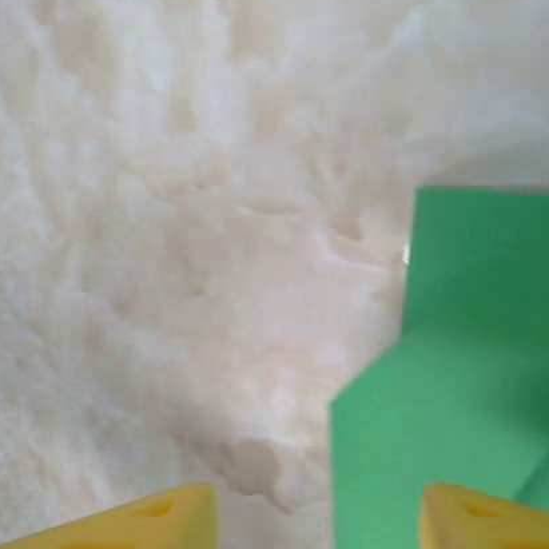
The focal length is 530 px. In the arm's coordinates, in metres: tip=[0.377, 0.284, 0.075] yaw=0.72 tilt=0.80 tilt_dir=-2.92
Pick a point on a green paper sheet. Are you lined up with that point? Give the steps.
Green paper sheet: at (469, 400)
Where the gripper would land if lowered vertically: (476, 424)
Offset right in the picture ≈ -0.003 m
Offset up in the picture ≈ 0.006 m
Picture right, in the arm's axes = (cos(yaw), sin(yaw)) = (cos(0.72), sin(0.72)) = (0.752, 0.659)
Picture up, in the arm's axes = (-sin(yaw), cos(yaw)) = (-0.659, 0.752)
Move = offset right × picture right + offset up × picture up = -0.003 × (0.752, 0.659) + 0.006 × (-0.659, 0.752) = (-0.006, 0.003) m
New position = tip + move = (0.377, 0.284) + (-0.006, 0.003) = (0.371, 0.287) m
Distance to move = √((-0.006)² + 0.003²) = 0.007 m
Lined up (within 0.02 m)? 0.007 < 0.02, so yes
